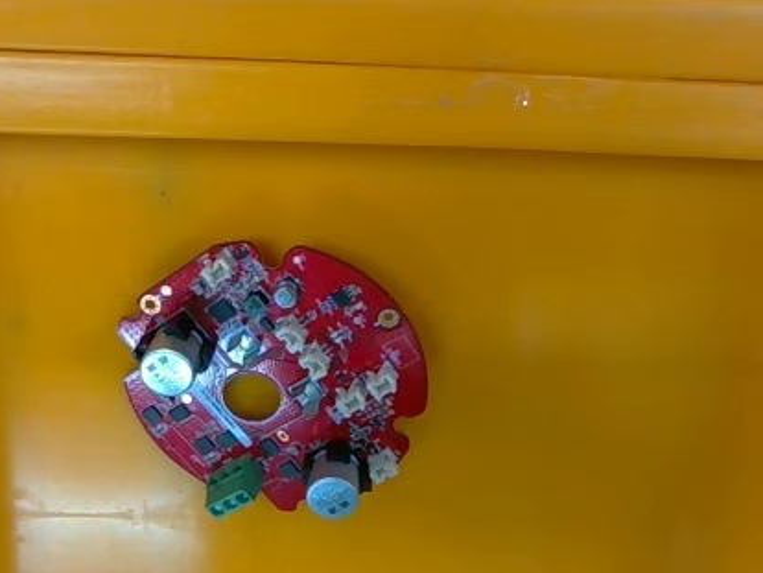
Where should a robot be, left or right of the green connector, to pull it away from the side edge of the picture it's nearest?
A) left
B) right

B)

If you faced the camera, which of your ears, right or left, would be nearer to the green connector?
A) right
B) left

A)

